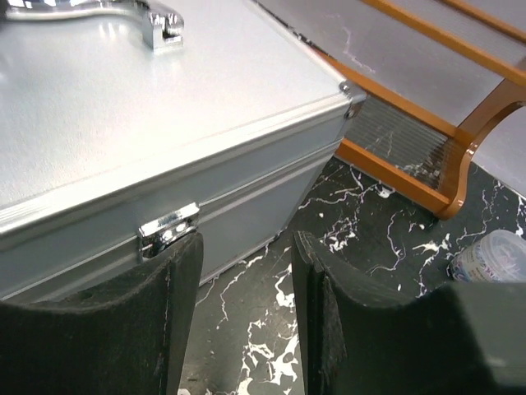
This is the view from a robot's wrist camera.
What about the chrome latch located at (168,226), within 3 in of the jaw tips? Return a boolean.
true
